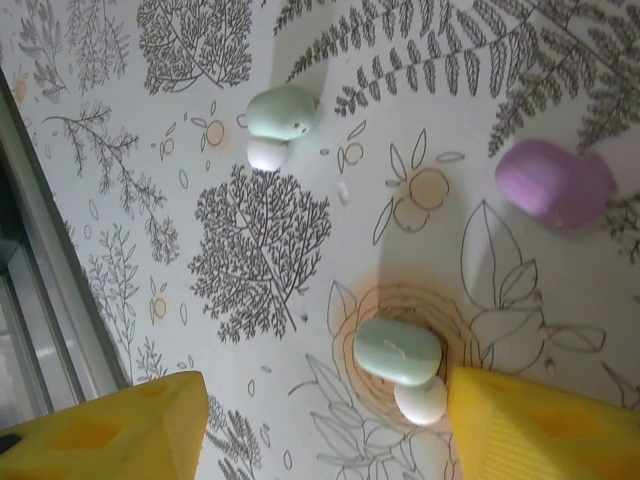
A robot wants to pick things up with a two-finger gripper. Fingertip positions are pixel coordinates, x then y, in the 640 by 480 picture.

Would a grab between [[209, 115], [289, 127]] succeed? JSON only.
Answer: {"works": false, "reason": "finger_hits_object"}

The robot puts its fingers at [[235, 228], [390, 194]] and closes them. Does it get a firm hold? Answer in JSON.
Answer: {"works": false, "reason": "misses"}

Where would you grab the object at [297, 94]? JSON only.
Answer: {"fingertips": [[260, 205], [319, 54]]}

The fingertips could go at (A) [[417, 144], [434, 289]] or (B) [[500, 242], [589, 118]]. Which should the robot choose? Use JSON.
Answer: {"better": "B", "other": "misses"}

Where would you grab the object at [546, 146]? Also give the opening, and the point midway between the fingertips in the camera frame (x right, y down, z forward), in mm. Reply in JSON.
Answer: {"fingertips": [[504, 259], [600, 107]], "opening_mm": 37, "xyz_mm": [49, -11, 84]}

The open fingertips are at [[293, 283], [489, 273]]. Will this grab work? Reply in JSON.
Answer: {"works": false, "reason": "misses"}

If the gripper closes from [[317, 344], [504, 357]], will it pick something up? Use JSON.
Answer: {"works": true}

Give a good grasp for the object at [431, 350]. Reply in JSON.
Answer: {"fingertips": [[334, 329], [480, 380]]}

